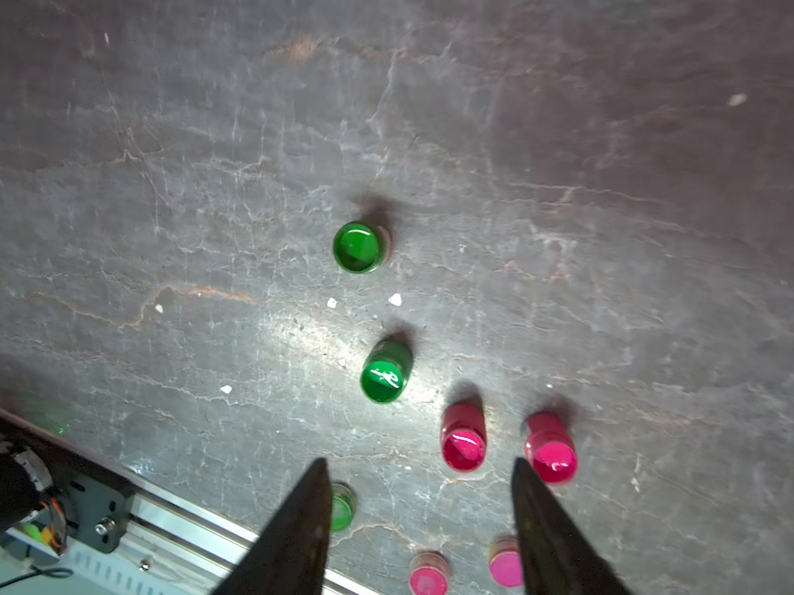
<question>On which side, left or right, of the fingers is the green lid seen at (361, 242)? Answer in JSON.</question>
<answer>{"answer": "left"}</answer>
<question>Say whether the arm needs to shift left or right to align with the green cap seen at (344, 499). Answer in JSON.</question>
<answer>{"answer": "left"}</answer>
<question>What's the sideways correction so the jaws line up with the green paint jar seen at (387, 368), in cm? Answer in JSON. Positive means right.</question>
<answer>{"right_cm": -2.5}</answer>
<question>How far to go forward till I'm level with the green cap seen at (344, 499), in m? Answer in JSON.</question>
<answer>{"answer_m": 0.110}</answer>
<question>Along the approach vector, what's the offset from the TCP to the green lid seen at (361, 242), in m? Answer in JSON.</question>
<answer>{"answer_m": 0.138}</answer>
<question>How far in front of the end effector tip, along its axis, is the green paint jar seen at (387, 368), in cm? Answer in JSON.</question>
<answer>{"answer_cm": 11.3}</answer>
